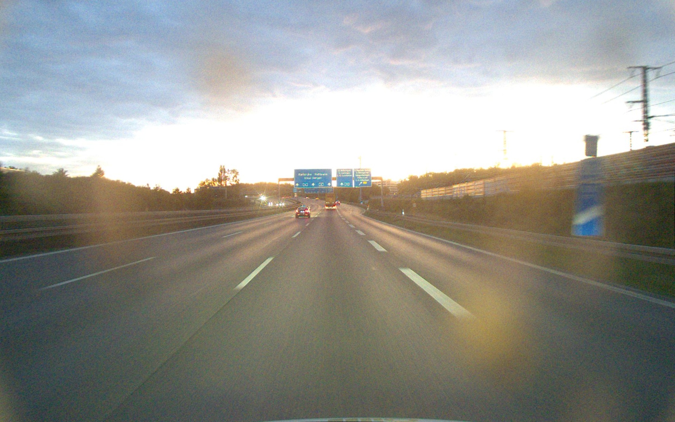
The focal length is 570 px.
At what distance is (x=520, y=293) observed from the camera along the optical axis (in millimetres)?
10102

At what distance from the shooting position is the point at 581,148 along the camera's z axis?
635 inches

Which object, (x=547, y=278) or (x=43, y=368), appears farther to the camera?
(x=547, y=278)

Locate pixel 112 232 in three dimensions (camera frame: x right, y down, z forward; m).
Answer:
(-10.81, 1.13, 26.65)

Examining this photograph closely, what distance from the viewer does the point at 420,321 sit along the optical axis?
7.65 m

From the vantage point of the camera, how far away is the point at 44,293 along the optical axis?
9.81 metres

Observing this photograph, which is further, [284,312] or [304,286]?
[304,286]

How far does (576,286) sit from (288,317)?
21.0ft

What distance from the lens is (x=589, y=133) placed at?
16385 millimetres

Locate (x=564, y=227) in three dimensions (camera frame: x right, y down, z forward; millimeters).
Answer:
(13177, 1117, 33774)

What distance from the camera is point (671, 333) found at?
22.5ft

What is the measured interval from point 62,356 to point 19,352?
589 millimetres

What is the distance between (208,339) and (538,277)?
8.35 meters

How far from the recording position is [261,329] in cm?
701

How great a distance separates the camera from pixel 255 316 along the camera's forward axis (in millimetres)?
7836

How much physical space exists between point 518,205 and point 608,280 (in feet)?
122

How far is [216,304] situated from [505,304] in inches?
181

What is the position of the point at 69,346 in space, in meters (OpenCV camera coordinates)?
(-2.96, 1.43, 6.13)

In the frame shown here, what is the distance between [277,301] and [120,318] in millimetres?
2479

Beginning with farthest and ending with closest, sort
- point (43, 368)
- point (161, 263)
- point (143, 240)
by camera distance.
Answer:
1. point (143, 240)
2. point (161, 263)
3. point (43, 368)

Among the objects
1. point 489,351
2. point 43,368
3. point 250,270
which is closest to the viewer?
point 43,368

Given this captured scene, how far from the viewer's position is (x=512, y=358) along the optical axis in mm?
5785

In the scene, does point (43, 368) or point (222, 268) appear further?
point (222, 268)
